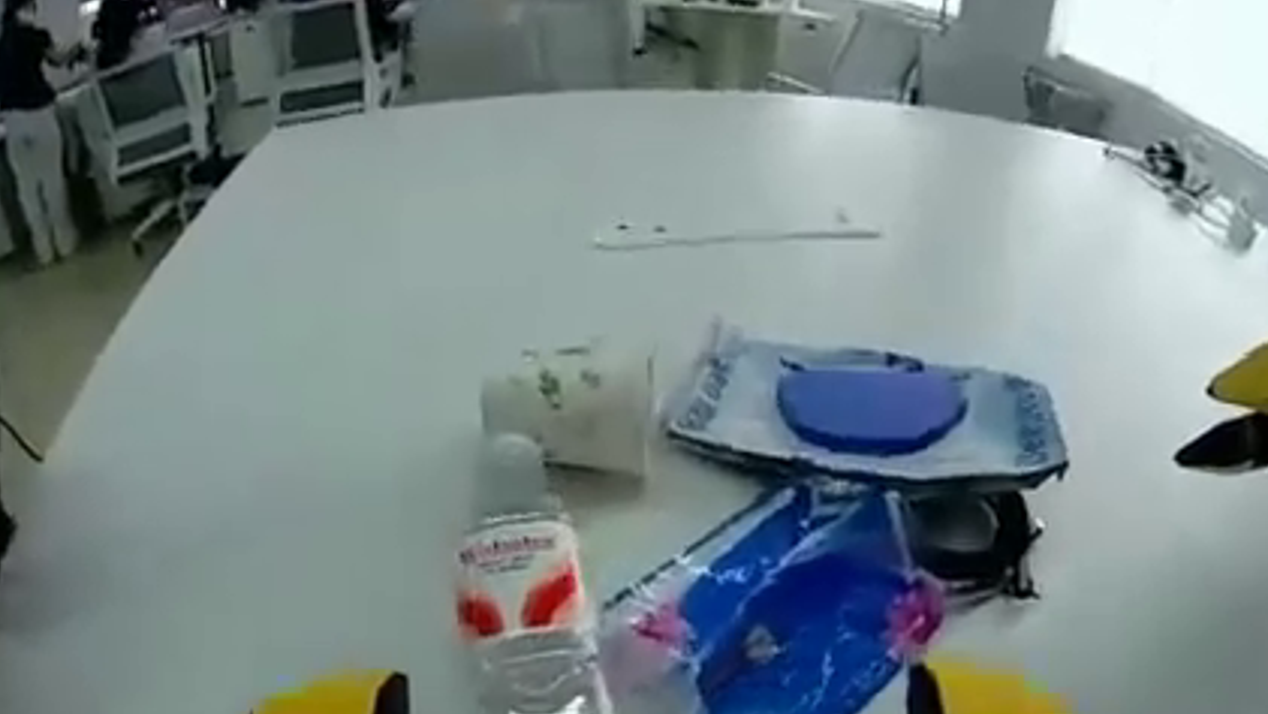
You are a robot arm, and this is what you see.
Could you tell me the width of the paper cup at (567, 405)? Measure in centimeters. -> 5.7 centimeters
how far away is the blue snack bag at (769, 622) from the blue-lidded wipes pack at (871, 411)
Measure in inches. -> 5.4 inches
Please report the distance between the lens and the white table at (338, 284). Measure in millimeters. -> 466 millimeters
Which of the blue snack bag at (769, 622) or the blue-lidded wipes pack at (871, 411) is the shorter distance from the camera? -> the blue snack bag
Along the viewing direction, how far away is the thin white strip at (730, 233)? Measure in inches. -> 22.3 inches
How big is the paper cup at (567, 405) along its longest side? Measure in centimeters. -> 8.6 centimeters
